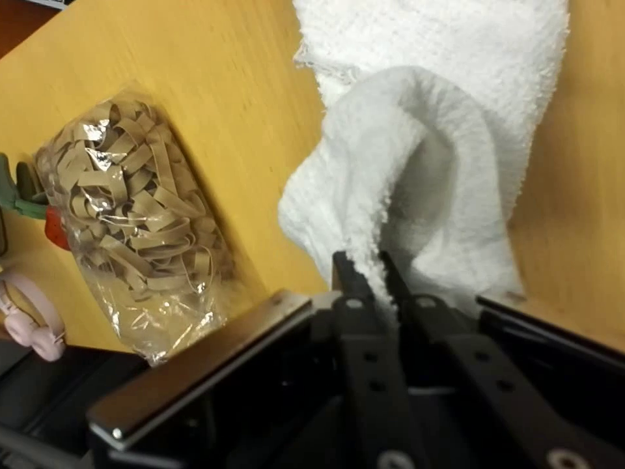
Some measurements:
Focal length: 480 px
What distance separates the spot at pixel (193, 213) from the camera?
The spot at pixel (193, 213) sits about 433 millimetres away.

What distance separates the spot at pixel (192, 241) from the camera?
The spot at pixel (192, 241) sits about 437 millimetres away.

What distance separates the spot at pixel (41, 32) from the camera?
The spot at pixel (41, 32) sits about 462 millimetres away.

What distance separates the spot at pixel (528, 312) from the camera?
The spot at pixel (528, 312) sits about 120 millimetres away.

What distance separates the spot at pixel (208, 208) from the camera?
The spot at pixel (208, 208) sits about 460 millimetres away.

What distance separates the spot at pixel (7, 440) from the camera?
The spot at pixel (7, 440) sits about 841 millimetres away.

